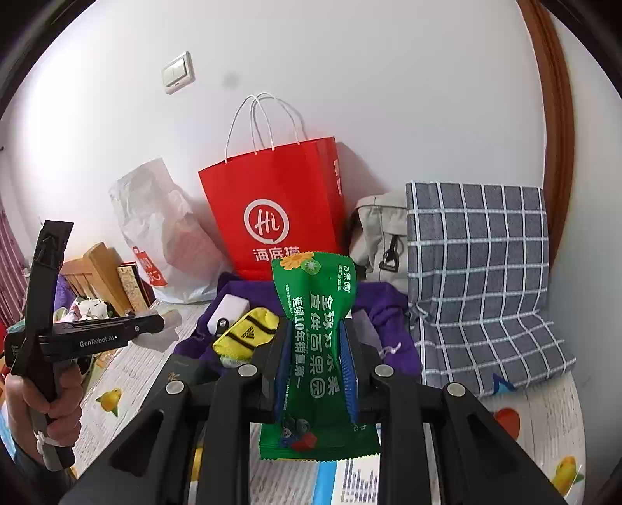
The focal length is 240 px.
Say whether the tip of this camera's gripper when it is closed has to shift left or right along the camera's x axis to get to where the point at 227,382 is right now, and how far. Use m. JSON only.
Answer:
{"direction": "left", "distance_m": 0.030}

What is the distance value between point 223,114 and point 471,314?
1.960 feet

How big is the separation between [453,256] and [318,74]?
387 millimetres

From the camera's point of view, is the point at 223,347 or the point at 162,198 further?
the point at 162,198

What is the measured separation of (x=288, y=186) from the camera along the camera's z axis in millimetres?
361

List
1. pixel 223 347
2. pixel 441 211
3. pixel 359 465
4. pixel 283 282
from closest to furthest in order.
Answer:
pixel 283 282, pixel 359 465, pixel 441 211, pixel 223 347

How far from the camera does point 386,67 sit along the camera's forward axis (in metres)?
0.307

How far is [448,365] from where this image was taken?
10.18 inches

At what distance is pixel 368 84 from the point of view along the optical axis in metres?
0.334

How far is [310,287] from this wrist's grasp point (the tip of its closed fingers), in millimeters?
24

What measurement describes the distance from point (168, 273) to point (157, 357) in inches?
6.92

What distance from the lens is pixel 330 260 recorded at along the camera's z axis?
143mm

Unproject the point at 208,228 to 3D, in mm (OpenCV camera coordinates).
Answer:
(-277, -90, 567)

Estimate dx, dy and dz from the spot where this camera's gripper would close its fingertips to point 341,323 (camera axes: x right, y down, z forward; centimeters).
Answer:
(1.2, -0.6, -1.1)

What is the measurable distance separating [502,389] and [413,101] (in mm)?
477

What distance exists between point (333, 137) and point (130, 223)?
17.06 inches

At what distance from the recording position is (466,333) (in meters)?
0.299

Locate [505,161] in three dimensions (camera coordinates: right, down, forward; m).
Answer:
(0.389, -0.212, 0.343)

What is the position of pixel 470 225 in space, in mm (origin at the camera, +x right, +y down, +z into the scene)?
(221, -55, 287)

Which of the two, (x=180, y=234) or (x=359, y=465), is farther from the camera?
(x=180, y=234)

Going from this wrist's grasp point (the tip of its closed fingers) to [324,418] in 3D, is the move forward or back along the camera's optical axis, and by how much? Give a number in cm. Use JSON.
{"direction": "back", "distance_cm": 3.4}

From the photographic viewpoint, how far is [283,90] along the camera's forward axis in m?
0.366

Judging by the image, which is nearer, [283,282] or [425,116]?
[283,282]

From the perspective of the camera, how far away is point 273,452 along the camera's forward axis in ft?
0.269

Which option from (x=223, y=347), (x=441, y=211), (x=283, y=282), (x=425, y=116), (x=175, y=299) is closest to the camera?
(x=283, y=282)

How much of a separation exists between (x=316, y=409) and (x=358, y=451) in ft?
0.099

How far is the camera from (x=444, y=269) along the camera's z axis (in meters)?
0.301
